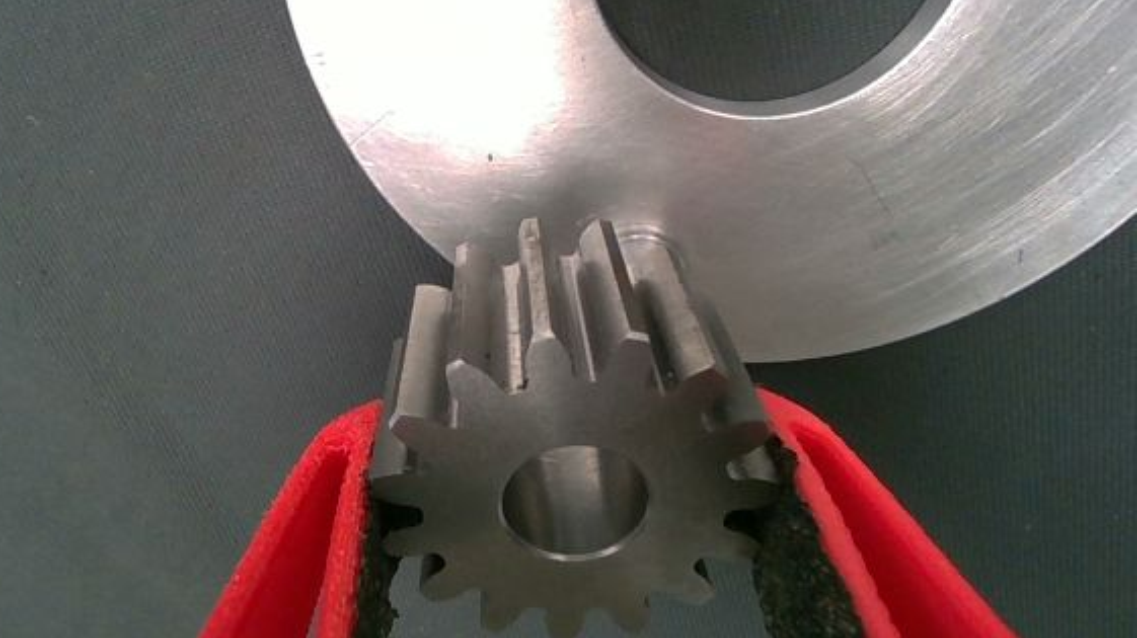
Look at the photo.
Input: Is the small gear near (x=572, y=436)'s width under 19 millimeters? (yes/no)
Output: no
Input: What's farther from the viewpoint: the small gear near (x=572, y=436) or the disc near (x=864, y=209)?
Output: disc
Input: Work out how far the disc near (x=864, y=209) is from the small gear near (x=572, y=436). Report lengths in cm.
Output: 6.7
